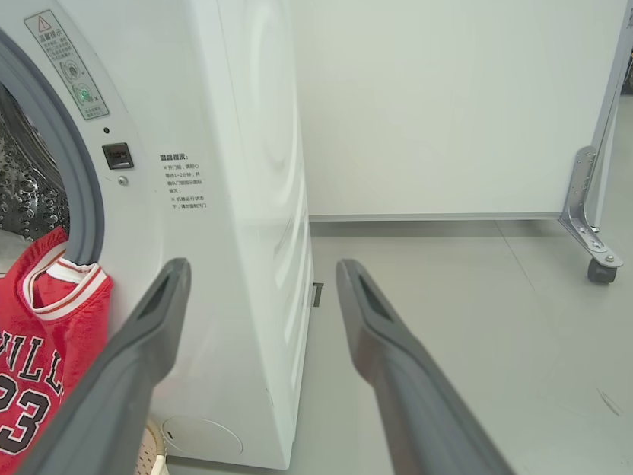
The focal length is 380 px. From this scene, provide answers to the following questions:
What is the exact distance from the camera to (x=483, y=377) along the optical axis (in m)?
0.59

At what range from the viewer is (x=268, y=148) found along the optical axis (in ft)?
1.23

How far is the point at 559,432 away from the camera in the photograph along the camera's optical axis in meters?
0.52

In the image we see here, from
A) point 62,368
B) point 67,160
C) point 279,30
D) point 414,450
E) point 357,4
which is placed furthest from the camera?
point 357,4

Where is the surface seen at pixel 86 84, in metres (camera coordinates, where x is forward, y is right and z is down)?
(0.231, -0.154, -0.103)

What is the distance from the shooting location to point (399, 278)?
81.4 centimetres

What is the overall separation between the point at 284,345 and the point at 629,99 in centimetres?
212.6

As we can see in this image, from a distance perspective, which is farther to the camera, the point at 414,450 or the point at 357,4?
the point at 357,4

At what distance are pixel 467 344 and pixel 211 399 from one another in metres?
0.46

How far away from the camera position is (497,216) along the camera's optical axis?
89.1 cm

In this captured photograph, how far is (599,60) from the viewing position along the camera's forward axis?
2.446 feet

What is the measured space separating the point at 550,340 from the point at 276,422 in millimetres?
495

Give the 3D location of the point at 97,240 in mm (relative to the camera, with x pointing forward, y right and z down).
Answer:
(295, -191, 2)

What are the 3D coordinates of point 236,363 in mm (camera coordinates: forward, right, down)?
(336, -76, 118)

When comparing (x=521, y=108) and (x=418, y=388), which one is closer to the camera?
(x=418, y=388)

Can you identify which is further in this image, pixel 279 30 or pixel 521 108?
pixel 521 108

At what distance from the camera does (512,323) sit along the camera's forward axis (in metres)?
0.69

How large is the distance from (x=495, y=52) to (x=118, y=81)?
71.8 cm

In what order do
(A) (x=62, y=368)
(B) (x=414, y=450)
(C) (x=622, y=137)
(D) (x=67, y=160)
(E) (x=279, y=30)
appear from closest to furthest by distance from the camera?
(B) (x=414, y=450), (D) (x=67, y=160), (A) (x=62, y=368), (E) (x=279, y=30), (C) (x=622, y=137)

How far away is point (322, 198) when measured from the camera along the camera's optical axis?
2.904 ft

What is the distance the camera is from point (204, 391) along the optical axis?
36.1cm

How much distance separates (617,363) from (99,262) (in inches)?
28.65

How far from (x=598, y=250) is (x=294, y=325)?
616mm
